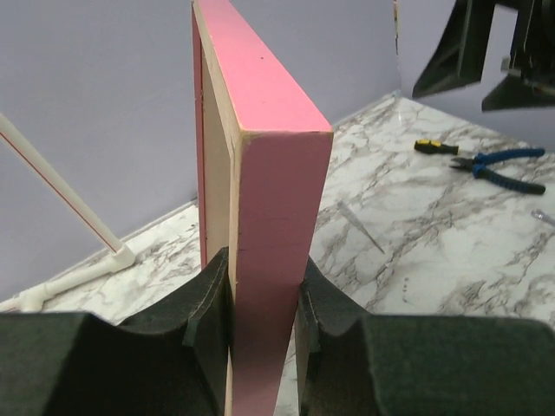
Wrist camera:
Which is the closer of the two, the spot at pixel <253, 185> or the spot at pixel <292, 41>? The spot at pixel <253, 185>.
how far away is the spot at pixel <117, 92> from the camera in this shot 23.7 inches.
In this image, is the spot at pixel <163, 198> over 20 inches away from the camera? Yes.
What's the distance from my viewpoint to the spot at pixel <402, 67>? 33.9 inches.
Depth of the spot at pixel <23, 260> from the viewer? 26.6 inches.
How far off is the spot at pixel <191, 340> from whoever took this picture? 2.6 inches.
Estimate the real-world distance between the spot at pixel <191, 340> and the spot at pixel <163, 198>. 28.7 inches.
